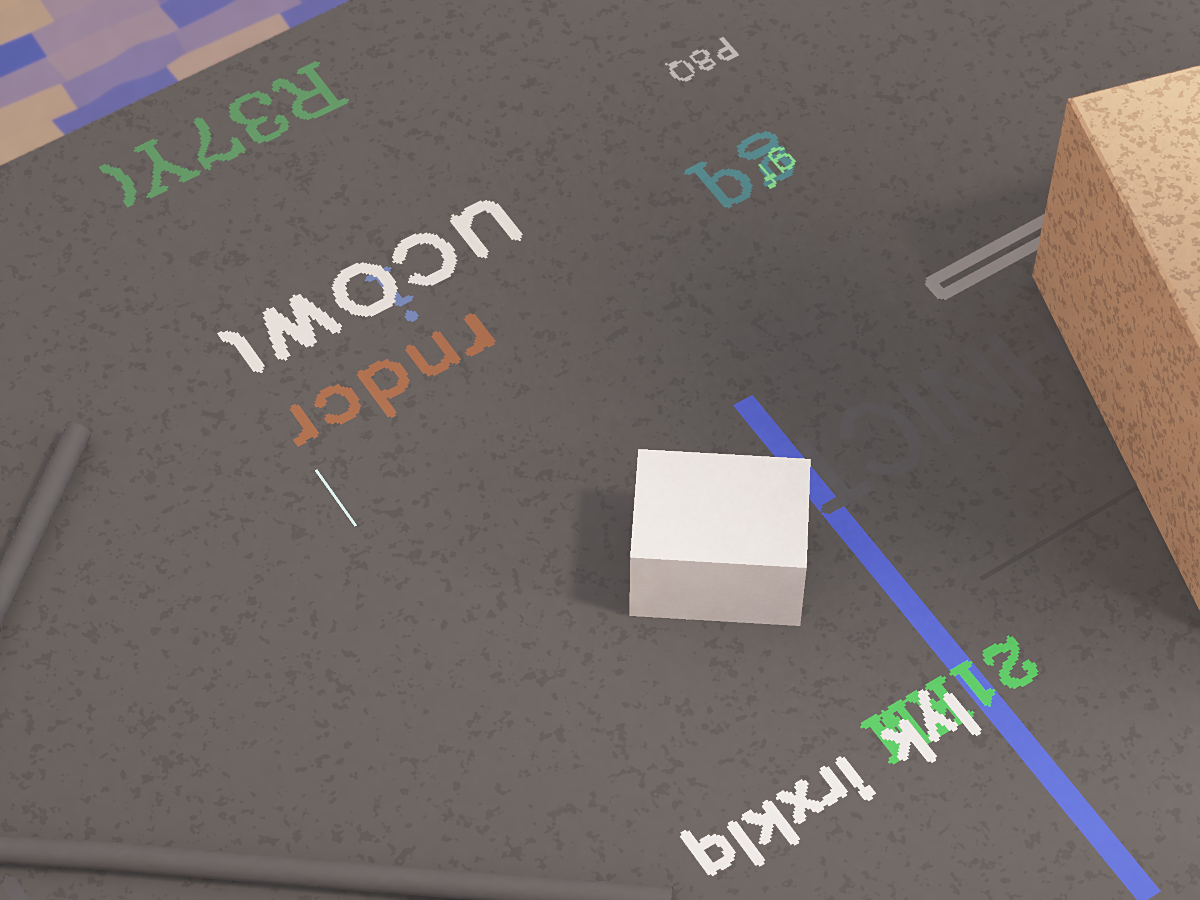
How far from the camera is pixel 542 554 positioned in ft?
2.23

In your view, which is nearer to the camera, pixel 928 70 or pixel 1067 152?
pixel 1067 152

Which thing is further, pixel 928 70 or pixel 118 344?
pixel 928 70

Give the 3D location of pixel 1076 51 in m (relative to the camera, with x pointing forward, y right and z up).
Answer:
(0.765, 0.122, 0.102)

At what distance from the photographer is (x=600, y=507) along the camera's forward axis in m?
0.69

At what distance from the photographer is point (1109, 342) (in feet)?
2.24

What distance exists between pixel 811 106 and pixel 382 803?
0.724 ft

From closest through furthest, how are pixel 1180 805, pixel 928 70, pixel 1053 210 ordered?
pixel 1180 805
pixel 1053 210
pixel 928 70

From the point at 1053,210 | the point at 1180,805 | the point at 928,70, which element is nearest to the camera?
the point at 1180,805

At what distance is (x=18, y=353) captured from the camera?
71.2cm

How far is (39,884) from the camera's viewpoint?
63.6 centimetres

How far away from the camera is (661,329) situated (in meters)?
0.72

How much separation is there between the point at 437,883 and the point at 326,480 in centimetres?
10.9

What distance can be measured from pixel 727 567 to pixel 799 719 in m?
0.04

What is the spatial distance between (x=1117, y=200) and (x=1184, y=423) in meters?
0.05

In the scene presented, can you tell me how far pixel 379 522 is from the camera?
0.69 meters

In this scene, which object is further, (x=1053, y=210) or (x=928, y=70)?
(x=928, y=70)

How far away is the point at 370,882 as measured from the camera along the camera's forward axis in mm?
630

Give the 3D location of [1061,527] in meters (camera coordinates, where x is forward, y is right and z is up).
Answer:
(0.685, 0.106, -0.018)

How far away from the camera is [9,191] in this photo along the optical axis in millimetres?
740

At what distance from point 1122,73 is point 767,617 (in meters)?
0.19

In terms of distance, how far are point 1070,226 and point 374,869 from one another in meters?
0.22

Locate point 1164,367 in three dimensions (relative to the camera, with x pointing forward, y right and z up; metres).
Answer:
(0.654, 0.124, 0.018)
